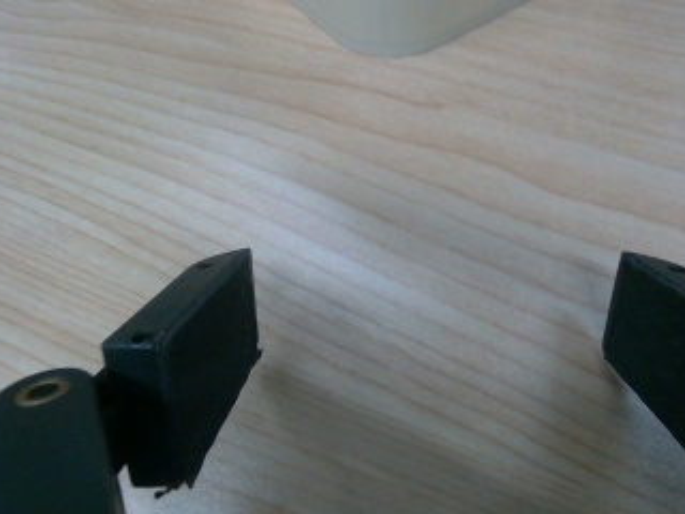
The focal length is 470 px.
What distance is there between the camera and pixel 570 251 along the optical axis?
112mm

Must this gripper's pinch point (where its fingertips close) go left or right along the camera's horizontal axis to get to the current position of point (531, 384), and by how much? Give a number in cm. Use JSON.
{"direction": "right", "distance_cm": 2.3}

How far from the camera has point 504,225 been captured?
0.386ft

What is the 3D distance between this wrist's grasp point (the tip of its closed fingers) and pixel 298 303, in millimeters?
30

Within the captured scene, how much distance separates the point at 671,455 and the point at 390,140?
103 millimetres

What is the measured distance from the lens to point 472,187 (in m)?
0.125

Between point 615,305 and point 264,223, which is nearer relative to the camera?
point 615,305

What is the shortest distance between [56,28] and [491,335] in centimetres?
18.9

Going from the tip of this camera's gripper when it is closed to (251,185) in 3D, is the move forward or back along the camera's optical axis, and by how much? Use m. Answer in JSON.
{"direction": "forward", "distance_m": 0.024}

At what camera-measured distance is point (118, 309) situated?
122mm

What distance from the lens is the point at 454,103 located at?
0.456 ft

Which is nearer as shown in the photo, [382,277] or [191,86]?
[382,277]

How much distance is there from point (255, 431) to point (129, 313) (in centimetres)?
4.5

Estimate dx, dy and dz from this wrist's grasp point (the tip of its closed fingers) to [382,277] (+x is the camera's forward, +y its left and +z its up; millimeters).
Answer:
(5, 9, 1)

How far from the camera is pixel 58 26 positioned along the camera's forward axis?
182mm

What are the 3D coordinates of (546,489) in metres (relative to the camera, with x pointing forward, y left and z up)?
(0.089, -0.041, -0.047)

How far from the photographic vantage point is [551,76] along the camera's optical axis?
14.0cm

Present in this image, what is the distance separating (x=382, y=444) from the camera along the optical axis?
9.8cm

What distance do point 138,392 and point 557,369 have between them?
0.272 ft

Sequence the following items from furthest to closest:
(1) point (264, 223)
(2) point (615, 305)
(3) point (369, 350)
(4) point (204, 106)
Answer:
(4) point (204, 106), (1) point (264, 223), (3) point (369, 350), (2) point (615, 305)

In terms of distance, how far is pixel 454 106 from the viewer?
5.47 inches

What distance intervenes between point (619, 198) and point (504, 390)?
62 mm

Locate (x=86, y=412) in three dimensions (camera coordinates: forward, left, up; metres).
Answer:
(0.058, 0.030, -0.018)

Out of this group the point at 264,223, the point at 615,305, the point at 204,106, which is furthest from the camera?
the point at 204,106

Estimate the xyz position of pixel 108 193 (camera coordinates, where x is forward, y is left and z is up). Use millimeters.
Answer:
(140, 67, 18)
